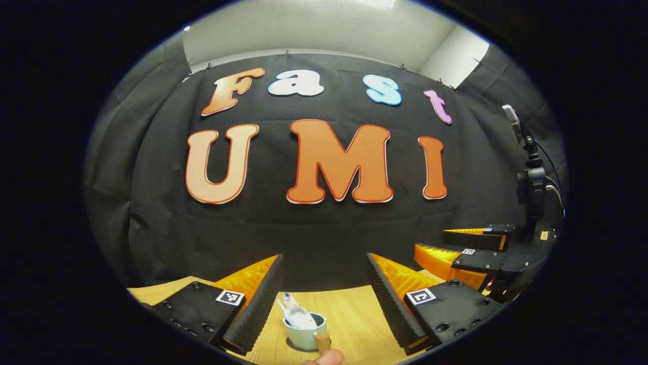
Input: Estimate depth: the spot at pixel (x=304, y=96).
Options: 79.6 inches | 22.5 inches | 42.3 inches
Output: 22.5 inches
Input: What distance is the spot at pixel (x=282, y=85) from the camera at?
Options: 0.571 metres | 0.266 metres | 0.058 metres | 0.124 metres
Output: 0.571 metres
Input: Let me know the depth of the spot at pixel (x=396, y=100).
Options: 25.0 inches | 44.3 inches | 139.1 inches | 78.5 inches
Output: 25.0 inches
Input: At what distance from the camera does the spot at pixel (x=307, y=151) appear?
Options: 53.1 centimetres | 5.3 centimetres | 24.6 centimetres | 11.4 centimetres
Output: 53.1 centimetres
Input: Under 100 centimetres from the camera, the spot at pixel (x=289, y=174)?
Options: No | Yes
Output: Yes
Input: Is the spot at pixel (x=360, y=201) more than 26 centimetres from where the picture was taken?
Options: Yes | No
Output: Yes
